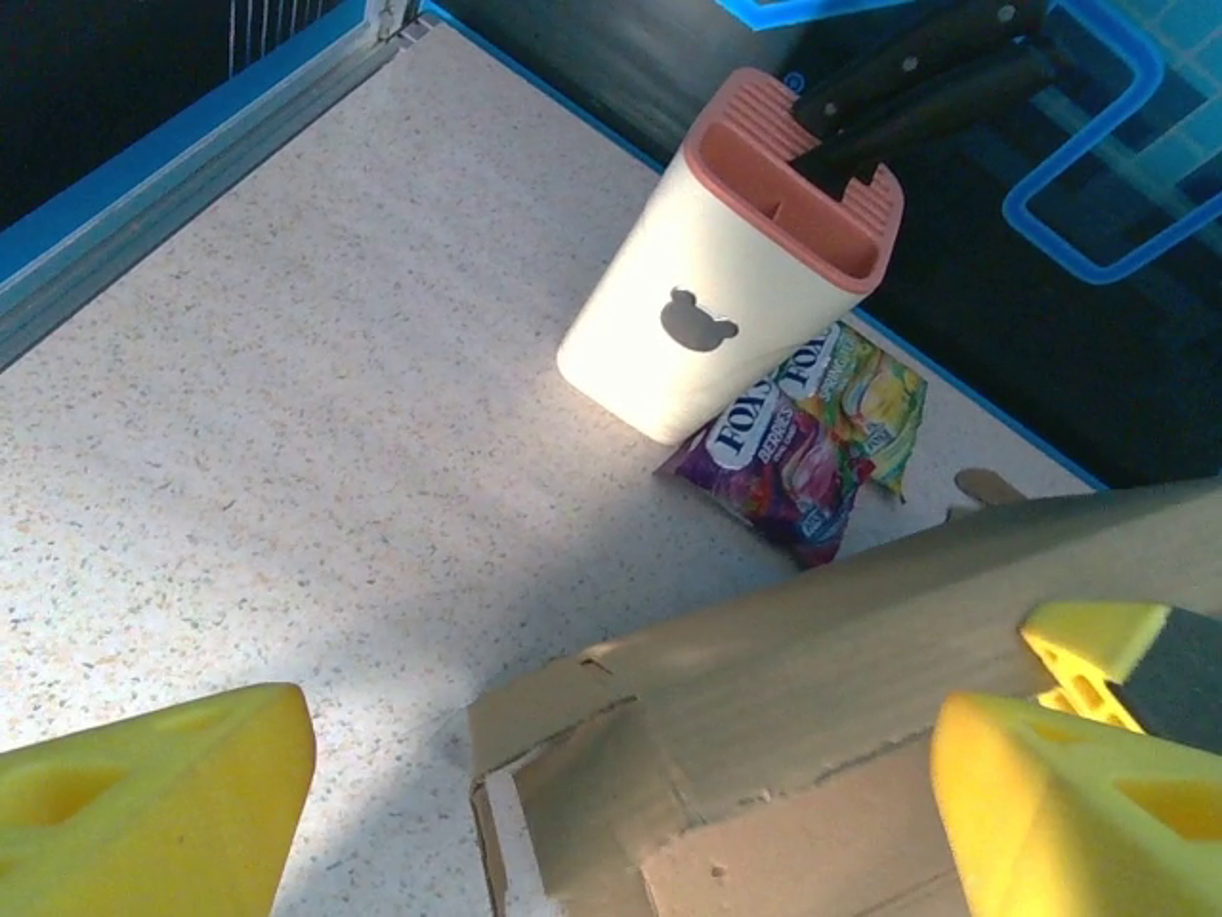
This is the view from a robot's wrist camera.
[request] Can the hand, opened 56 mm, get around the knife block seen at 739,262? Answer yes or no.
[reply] No
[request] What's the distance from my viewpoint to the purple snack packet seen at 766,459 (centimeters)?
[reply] It's about 53.8 cm away.
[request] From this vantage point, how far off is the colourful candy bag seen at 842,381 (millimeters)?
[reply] About 628 mm.
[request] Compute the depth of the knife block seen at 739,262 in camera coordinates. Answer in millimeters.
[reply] About 399 mm from the camera.
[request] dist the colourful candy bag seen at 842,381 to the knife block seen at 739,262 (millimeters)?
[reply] Looks like 265 mm.
